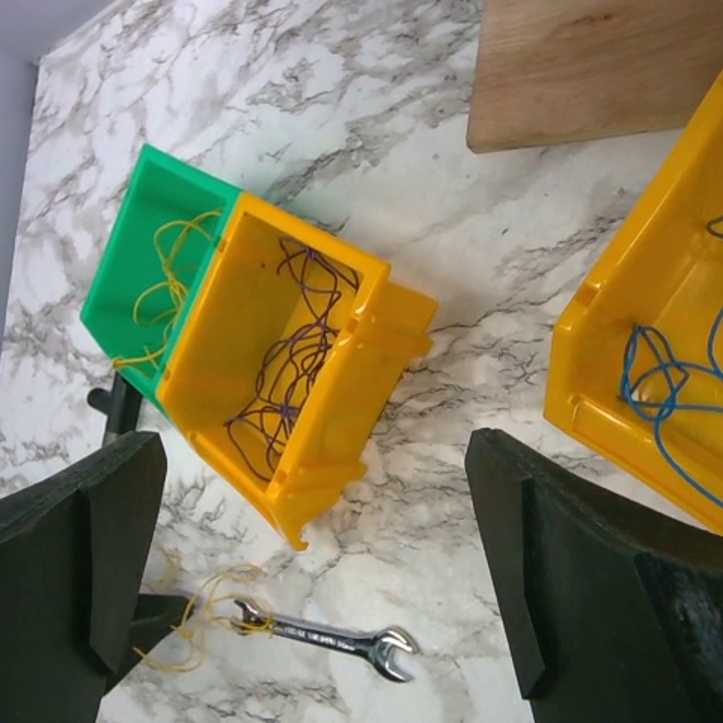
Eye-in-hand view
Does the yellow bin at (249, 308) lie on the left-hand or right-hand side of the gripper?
Left

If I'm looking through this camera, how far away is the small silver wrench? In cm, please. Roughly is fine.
Approx. 35 cm

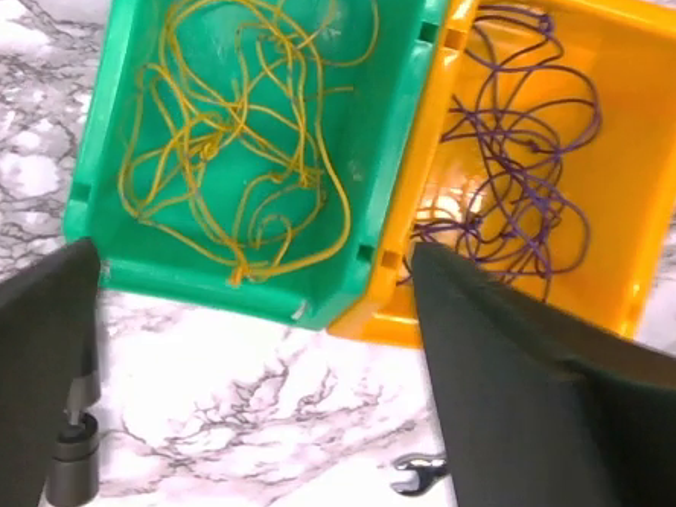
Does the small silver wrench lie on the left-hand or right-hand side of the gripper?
Right

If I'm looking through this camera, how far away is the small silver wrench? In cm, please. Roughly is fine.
Approx. 35 cm

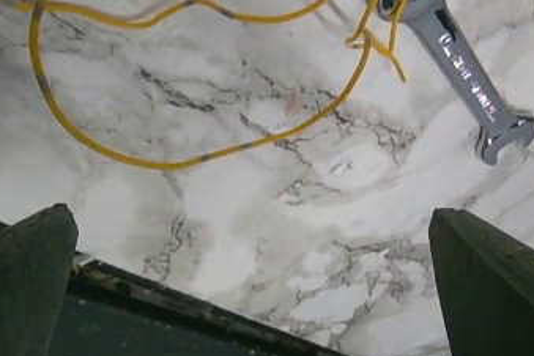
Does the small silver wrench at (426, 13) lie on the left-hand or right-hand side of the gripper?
Right

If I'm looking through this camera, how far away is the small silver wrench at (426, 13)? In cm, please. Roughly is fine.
Approx. 19 cm

